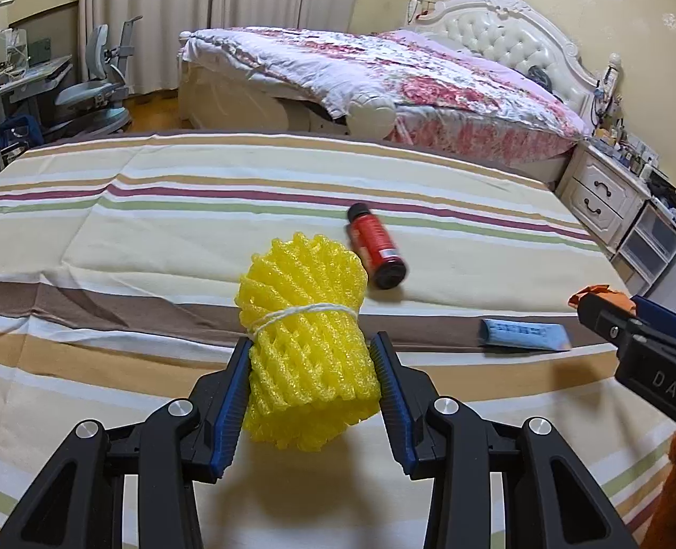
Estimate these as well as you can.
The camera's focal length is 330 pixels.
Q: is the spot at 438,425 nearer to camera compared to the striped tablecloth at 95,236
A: yes
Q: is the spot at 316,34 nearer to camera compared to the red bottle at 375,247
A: no
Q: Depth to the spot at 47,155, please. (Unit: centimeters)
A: The depth is 26.8 centimeters.
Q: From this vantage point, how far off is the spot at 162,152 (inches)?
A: It's about 11.2 inches away.
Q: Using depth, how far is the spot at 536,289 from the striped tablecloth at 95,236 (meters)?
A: Best guess: 0.343 meters.
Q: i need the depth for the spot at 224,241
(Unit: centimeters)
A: Approximately 20.9 centimeters.
